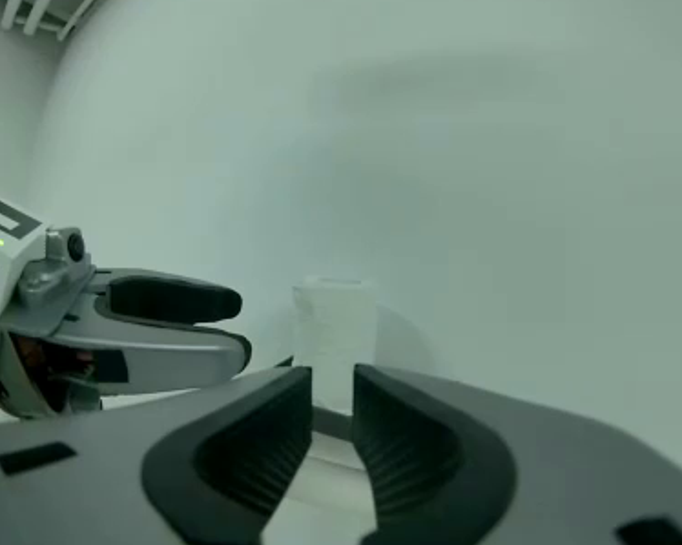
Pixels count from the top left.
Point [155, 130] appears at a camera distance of 16.2 inches.
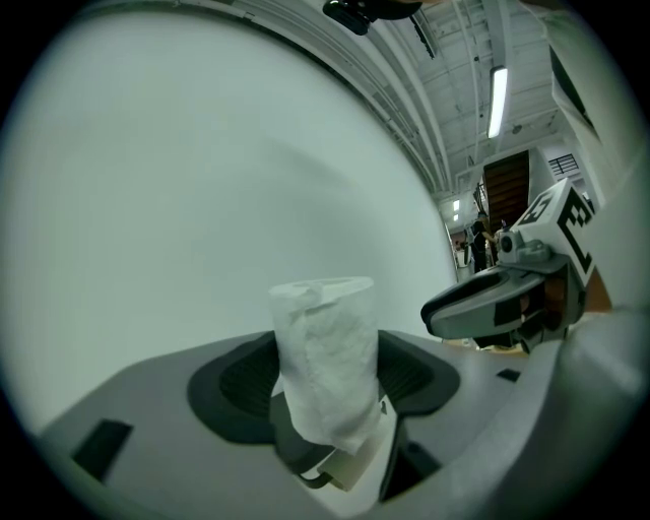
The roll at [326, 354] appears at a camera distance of 2.5 inches.
